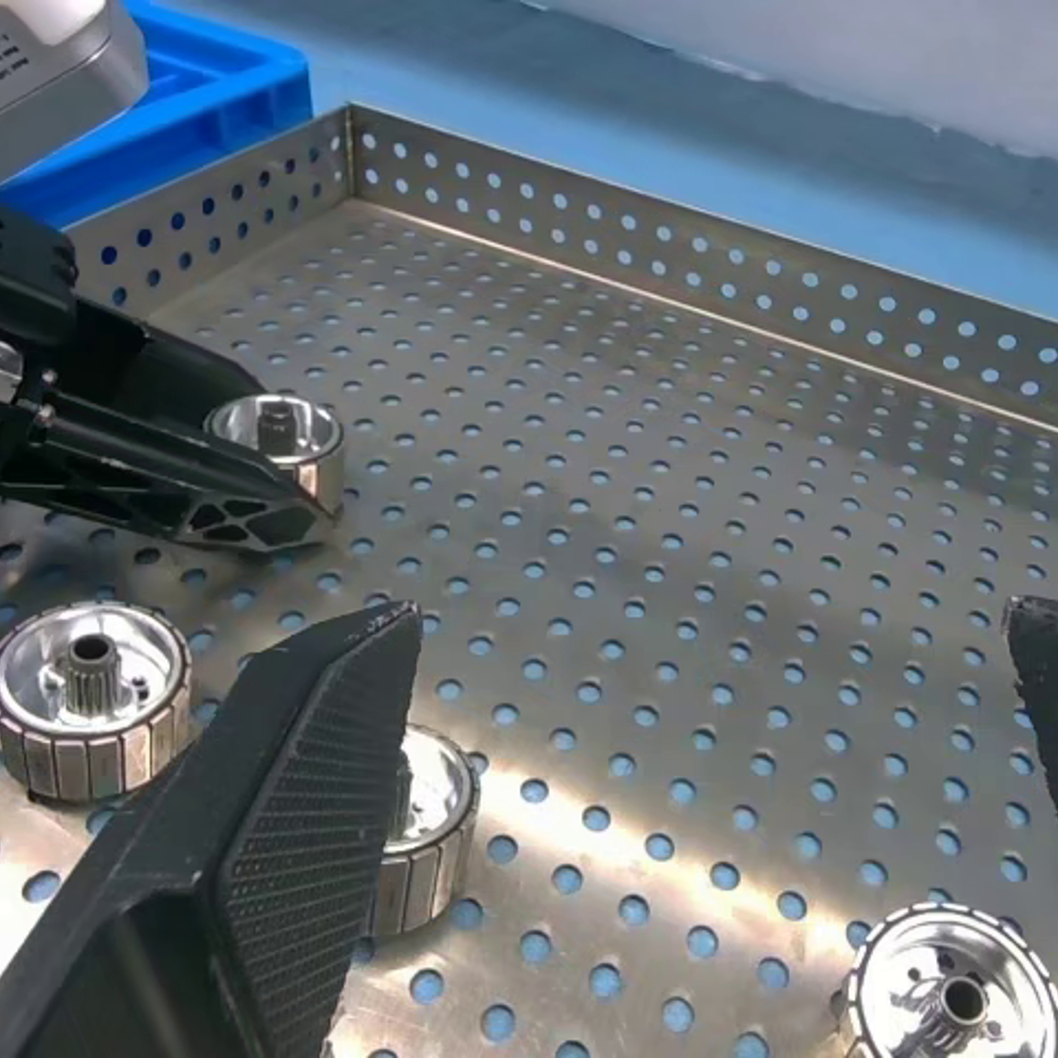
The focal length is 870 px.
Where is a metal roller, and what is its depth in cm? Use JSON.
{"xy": [84, 684], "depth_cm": 19.4}
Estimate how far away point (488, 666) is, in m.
0.26
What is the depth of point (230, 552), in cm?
26.2
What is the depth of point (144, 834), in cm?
6.0
